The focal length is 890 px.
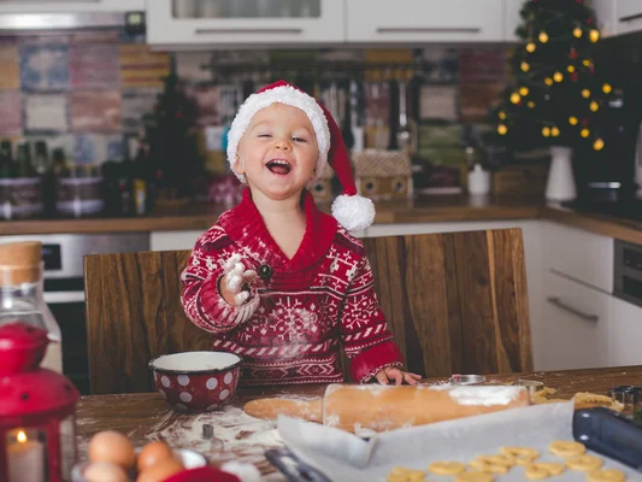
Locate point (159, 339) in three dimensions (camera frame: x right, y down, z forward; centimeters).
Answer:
(-26, 16, 143)

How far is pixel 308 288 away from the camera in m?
1.32

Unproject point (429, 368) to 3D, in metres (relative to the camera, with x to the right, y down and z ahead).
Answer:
(0.19, 0.22, 1.55)

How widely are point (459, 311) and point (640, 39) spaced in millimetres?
1669

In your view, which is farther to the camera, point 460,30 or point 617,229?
point 460,30

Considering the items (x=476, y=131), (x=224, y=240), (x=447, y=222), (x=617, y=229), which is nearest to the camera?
(x=224, y=240)

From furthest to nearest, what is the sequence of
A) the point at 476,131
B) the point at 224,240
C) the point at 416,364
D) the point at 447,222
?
the point at 476,131, the point at 447,222, the point at 416,364, the point at 224,240

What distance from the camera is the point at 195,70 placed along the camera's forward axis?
3.16 m

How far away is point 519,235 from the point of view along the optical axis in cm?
155

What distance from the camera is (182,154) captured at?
3036 mm

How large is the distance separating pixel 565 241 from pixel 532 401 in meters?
1.62

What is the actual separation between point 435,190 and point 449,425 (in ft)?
7.84

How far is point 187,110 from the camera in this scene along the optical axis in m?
3.13

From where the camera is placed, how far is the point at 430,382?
110cm

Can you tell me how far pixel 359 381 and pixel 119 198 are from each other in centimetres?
164

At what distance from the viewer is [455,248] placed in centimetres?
155

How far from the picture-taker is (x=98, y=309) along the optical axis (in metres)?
1.40

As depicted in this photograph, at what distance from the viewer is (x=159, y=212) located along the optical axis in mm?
2712

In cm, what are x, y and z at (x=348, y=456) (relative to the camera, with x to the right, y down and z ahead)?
(3, 20, 83)

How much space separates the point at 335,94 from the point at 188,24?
0.61 meters

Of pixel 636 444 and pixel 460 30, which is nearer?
pixel 636 444

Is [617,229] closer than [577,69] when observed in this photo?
Yes

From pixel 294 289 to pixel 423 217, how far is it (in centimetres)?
135
